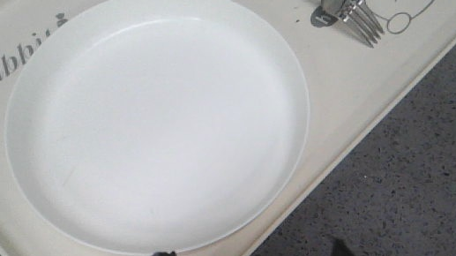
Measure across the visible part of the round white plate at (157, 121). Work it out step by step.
True span: about 18.1 cm
Edge pixels: (6, 123), (307, 123)
Span in pixels = 307 - 6 = 301 px
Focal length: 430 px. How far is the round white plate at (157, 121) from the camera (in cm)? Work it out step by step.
Distance from the camera = focal length * true span / span in pixels = 430 * 18.1 / 301 = 25.9 cm
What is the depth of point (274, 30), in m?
0.286
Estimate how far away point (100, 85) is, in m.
0.291
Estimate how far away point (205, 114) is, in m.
0.282
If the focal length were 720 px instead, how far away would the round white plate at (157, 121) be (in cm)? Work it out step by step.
Distance from the camera = focal length * true span / span in pixels = 720 * 18.1 / 301 = 43.3 cm
